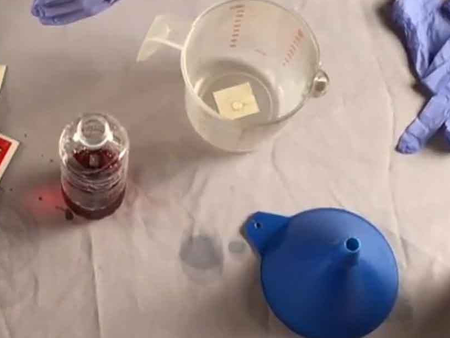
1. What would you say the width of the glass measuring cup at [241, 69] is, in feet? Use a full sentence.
The glass measuring cup at [241, 69] measures 0.5 ft across.
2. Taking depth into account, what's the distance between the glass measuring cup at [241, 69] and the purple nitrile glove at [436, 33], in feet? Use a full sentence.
The direct distance between the glass measuring cup at [241, 69] and the purple nitrile glove at [436, 33] works out to 0.7 ft.
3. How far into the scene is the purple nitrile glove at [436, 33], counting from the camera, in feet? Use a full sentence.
From where the picture was taken, the purple nitrile glove at [436, 33] is about 4.5 ft away.
